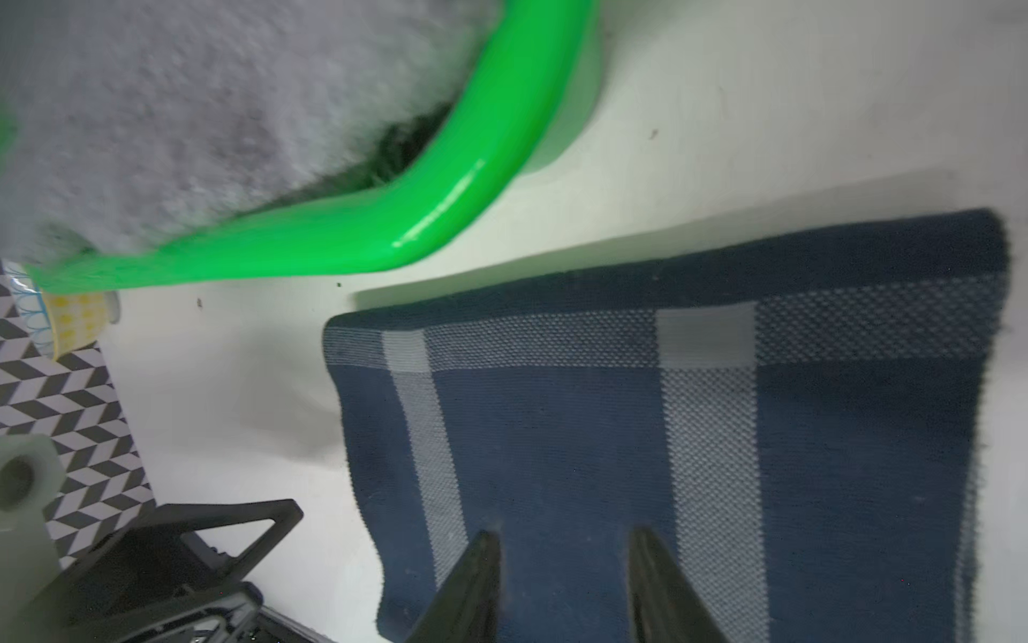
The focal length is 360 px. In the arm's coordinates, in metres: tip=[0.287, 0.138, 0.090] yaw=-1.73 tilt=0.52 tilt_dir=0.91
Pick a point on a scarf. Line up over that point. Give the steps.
Scarf: at (724, 446)
Where the gripper would land: (605, 427)
Gap right in the image ≈ 0.043 m
Gap up in the image ≈ 0.002 m
Image right, in the arm's axes = (cos(yaw), sin(yaw)) = (cos(-1.73), sin(-1.73)) = (-0.159, -0.987)
Image up, in the arm's axes = (-sin(yaw), cos(yaw)) = (0.987, -0.159)
Move = gap right × image right + gap up × image up = 0.043 × (-0.159, -0.987) + 0.002 × (0.987, -0.159) = (-0.005, -0.043) m
New position = tip + move = (0.287, 0.138) + (-0.005, -0.043) = (0.282, 0.095) m
Distance to move = √((-0.005)² + (-0.043)²) = 0.043 m
Lined up before the move (within 0.02 m)? 0.043 ≥ 0.02, so no
